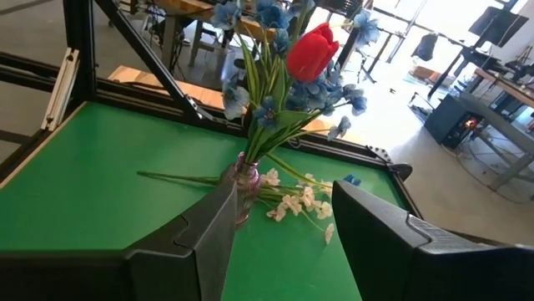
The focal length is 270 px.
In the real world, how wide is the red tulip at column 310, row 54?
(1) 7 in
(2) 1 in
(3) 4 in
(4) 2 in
(2) 1 in
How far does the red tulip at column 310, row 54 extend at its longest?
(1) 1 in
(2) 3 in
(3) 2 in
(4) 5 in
(3) 2 in
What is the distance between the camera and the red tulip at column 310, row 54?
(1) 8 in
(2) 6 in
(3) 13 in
(1) 8 in
